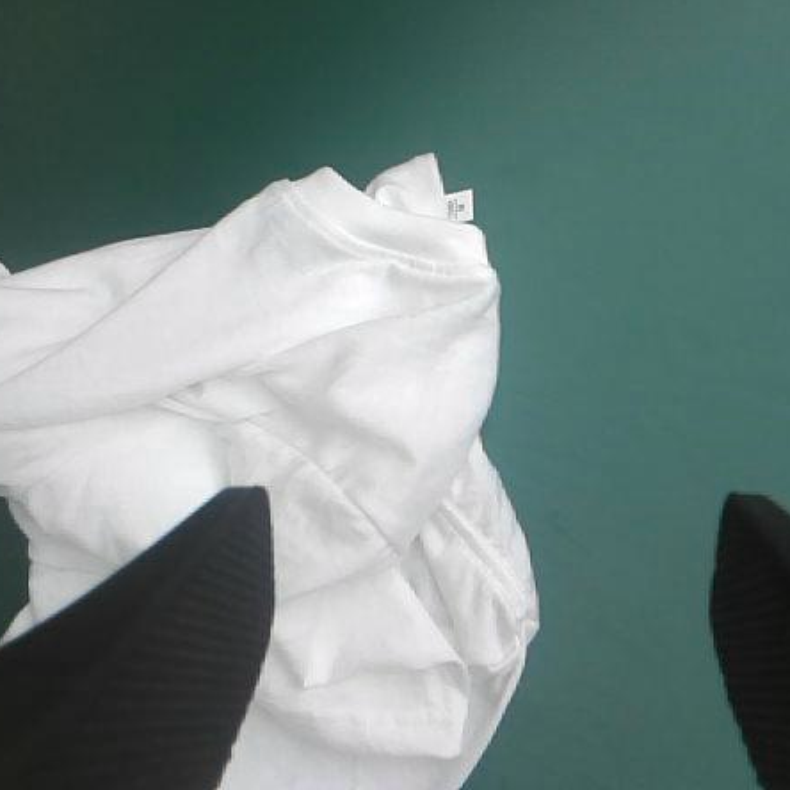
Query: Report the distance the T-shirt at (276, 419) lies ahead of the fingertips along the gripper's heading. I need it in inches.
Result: In the pointing direction, the distance still to close between the jaws and the T-shirt at (276, 419) is 8.4 inches.
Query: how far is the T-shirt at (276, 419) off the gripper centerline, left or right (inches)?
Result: The left-right offset of the T-shirt at (276, 419) with respect to the end effector is 3.4 inches to the left.
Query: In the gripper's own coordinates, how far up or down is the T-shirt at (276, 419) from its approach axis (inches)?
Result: The gripper's vertical error to the T-shirt at (276, 419), expressed in its own frame, is 3.5 inches down.
